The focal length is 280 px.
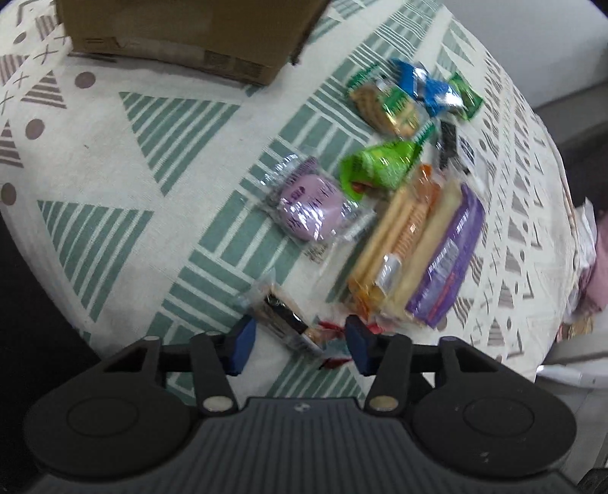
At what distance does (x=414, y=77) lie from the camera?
0.668 ft

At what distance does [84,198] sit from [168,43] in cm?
9.8

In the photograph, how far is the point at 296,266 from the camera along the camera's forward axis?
0.162 m

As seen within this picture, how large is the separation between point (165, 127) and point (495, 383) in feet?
0.613

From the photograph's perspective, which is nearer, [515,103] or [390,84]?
[390,84]

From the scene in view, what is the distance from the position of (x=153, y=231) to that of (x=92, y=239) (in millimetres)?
35

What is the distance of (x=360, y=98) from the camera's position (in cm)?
18.2

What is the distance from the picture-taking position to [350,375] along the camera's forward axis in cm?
17.1

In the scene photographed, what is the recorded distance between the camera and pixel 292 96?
17.2cm

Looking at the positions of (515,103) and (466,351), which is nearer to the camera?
(466,351)

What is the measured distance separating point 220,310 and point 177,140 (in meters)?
0.097

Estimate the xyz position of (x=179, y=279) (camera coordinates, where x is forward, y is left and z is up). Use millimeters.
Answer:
(136, 63, -14)

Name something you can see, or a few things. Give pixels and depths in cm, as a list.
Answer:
- red wrapper [334, 330]: 16.0 cm
- patterned tablecloth [113, 160]: 12.4 cm
- green packet [380, 167]: 15.5 cm
- dark-wrapped packet [281, 323]: 14.6 cm
- purple round cake [307, 205]: 15.2 cm

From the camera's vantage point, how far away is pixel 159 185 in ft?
0.440

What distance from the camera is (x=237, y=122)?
15.4 centimetres

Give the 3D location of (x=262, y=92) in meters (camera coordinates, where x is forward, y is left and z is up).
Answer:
(0.162, 0.025, 0.104)

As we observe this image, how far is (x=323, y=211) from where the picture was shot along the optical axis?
15.5cm

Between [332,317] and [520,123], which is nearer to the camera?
[332,317]
